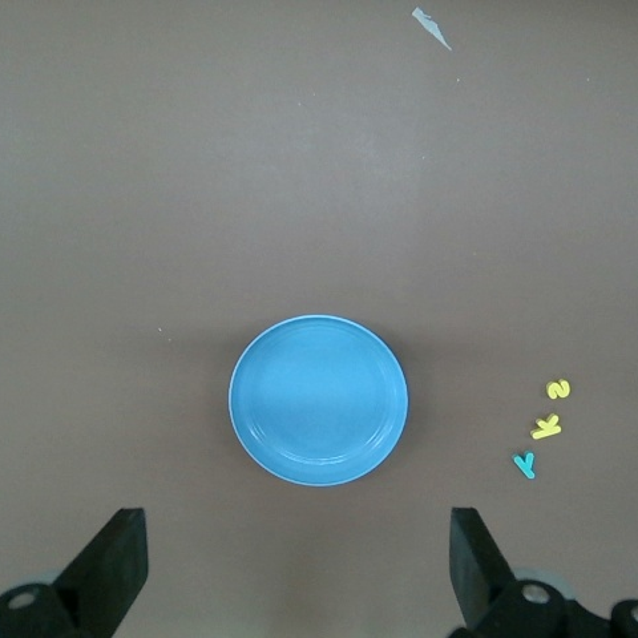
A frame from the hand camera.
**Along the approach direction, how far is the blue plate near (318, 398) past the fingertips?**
16.5 inches

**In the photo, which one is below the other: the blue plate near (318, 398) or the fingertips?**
the fingertips

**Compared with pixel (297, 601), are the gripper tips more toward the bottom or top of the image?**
top

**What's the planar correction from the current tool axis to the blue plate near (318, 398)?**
0.3 inches to the left and 2.3 inches down

